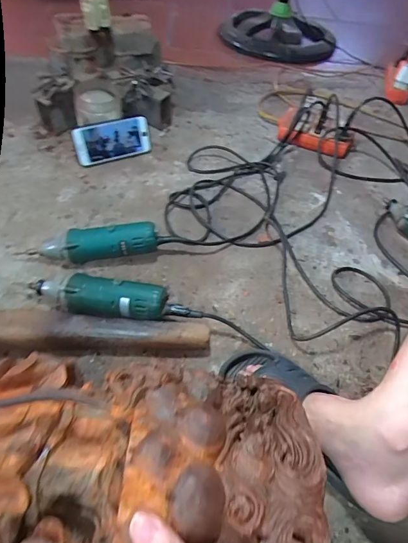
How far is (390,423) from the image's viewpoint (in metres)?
0.36

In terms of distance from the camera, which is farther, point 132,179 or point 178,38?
point 178,38

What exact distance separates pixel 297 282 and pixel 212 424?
0.39m

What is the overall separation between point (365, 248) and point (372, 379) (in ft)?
0.88

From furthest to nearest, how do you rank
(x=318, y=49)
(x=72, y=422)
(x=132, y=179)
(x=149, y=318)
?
(x=318, y=49), (x=132, y=179), (x=149, y=318), (x=72, y=422)

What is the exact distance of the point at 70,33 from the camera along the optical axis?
0.84 m

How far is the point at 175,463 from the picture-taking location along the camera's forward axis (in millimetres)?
262

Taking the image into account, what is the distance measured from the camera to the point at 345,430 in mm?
382

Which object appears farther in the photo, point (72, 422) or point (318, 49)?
point (318, 49)

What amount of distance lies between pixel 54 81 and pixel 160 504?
82.4cm

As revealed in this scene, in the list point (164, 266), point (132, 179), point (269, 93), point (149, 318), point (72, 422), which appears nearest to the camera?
point (72, 422)

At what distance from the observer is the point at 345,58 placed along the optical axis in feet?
4.74

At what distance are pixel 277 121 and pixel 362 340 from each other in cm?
59.1

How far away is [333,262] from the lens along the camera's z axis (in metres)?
0.66

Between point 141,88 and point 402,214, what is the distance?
60.9cm

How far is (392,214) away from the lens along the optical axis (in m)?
0.72

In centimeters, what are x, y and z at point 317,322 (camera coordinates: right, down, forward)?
(18.1, 8.1, 58.1)

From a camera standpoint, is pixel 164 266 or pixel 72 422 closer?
pixel 72 422

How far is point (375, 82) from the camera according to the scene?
1108mm

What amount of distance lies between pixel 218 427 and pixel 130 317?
0.28m

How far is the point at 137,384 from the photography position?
0.30 metres

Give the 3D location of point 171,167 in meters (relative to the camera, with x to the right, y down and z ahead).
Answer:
(-0.072, -0.233, 0.810)

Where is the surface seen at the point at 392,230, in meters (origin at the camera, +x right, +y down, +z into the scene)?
(0.374, -0.082, 0.718)
